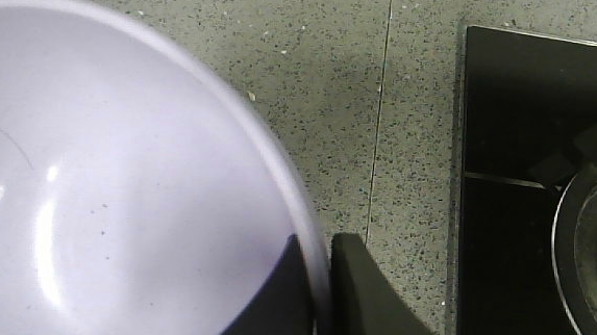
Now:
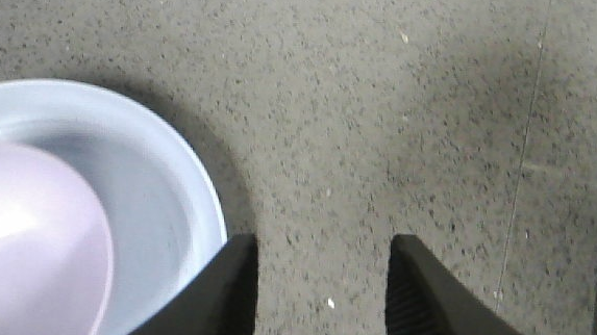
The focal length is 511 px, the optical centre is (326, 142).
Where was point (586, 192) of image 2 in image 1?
[427, 226]
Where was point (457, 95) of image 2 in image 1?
[305, 147]
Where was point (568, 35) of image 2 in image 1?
[403, 77]
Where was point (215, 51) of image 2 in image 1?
hidden
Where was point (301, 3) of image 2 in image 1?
hidden
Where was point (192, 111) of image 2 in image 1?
hidden
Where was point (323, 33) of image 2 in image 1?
hidden
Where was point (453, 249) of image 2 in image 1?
hidden
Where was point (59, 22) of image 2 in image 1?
out of view
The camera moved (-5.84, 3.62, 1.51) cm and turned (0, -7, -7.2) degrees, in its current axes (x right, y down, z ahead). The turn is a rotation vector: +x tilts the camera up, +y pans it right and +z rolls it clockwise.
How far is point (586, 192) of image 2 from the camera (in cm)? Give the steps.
In image 1: (427, 226)
Lens distortion: small
Corrected for the turn = (427, 226) rotated by (0, 7, 7.2) degrees = (482, 245)
Shift in x = 482 - 586 = -104 px
Pixels from centre = 482 - 326 = 156 px
Depth = (focal length * move right - pixels from centre * move ahead) / shift = (511 * (-5.84) - 156 * 1.51) / (-104) = (-2984.24 - 235.56) / (-104) = -3219.8 / (-104) = 31.0 cm
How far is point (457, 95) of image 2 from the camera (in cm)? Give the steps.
In image 1: (305, 147)
Lens distortion: small
Corrected for the turn = (305, 147) rotated by (0, 7, 7.2) degrees = (367, 148)
Shift in x = 367 - 457 = -90 px
Pixels from centre = 367 - 326 = 41 px
Depth = (focal length * move right - pixels from centre * move ahead) / shift = (511 * (-5.84) - 41 * 1.51) / (-90) = (-2984.24 - 61.91) / (-90) = -3046.15 / (-90) = 33.8 cm
